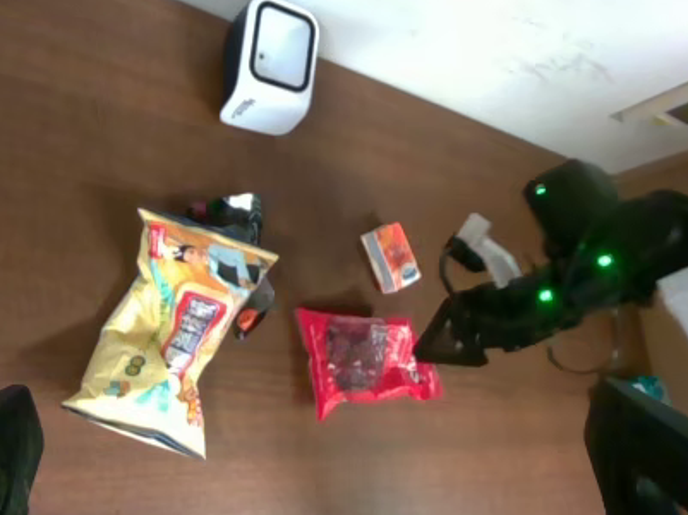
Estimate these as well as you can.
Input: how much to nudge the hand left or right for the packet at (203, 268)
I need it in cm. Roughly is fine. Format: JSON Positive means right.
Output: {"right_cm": -10}
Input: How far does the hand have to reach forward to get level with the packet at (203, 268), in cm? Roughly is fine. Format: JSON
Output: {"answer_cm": 33}
